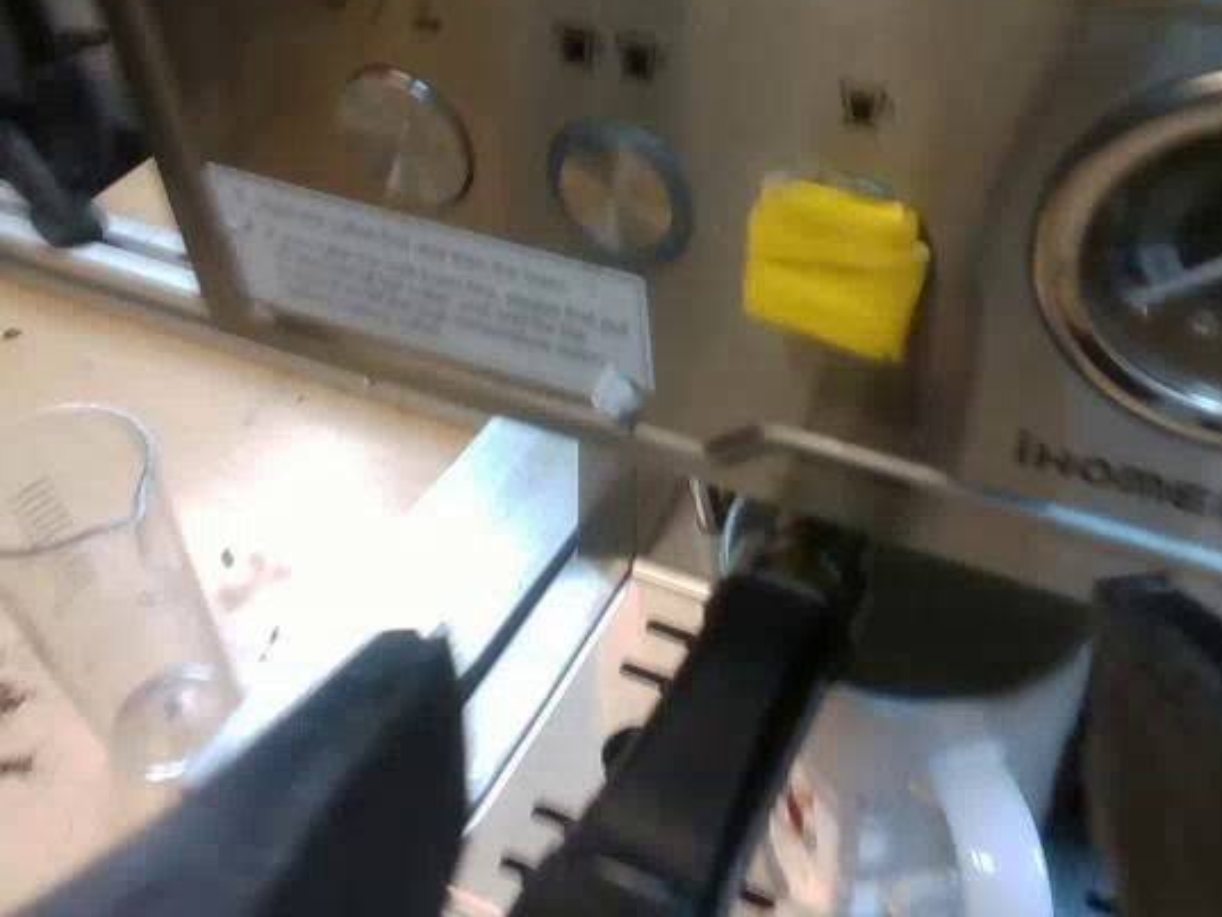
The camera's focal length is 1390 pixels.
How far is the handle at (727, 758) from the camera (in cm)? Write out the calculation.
Physical size ~ 2.1 cm
Opposite edges: (656, 712), (776, 790)
Apparent size = sqrt((776 - 656)**2 + (790 - 712)**2) = 143 px
Distance from the camera = focal length * physical size / apparent size = 1390 * 2.1 / 143 = 20.4 cm
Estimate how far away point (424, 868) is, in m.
0.108
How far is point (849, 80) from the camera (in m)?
0.152
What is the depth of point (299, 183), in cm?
19.9
